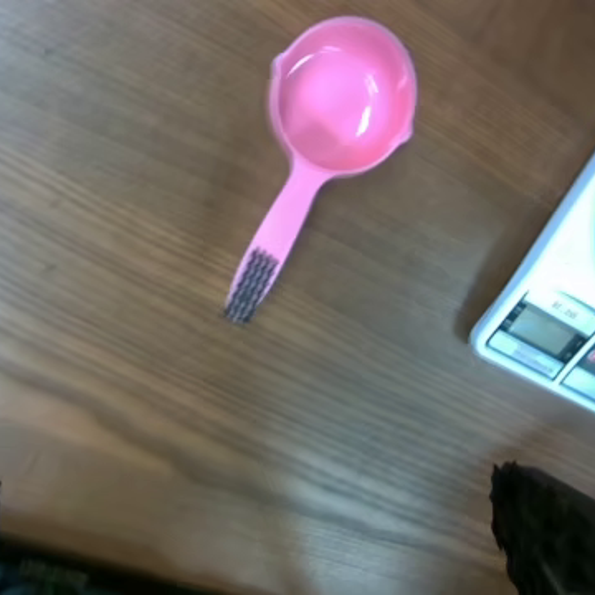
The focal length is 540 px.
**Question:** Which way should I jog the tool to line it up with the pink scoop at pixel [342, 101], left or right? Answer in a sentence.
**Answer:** Compared with the jaws, the pink scoop at pixel [342, 101] is off to the right.

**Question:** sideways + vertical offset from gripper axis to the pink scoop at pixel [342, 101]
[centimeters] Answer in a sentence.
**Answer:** To line the gripper up with the pink scoop at pixel [342, 101] in its own frame, it should move 4.7 centimeters to the right and 4.0 centimeters up.

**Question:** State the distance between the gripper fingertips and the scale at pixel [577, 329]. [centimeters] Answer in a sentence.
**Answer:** From the fingertips, the distance to the scale at pixel [577, 329] comes to 33.5 centimeters.

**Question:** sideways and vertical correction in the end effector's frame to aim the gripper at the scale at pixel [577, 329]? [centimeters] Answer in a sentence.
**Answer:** To line the gripper up with the scale at pixel [577, 329] in its own frame, it should move 21.2 centimeters to the right and 10.1 centimeters down.

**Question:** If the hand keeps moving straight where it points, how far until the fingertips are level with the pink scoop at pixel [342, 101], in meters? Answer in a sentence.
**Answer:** The along-axis distance from the fingertips to the pink scoop at pixel [342, 101] works out to 0.239 meters.

